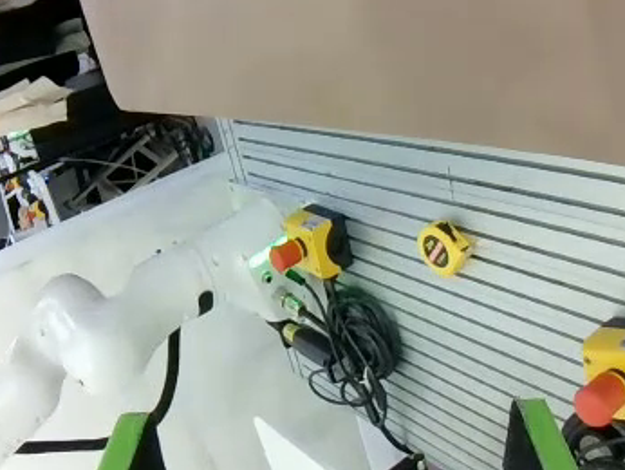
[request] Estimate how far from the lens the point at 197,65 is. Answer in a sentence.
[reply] It's 73.4 centimeters away.
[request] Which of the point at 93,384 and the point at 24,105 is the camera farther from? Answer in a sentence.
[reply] I think the point at 24,105.
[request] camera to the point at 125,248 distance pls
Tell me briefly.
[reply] Approximately 204.1 centimeters.
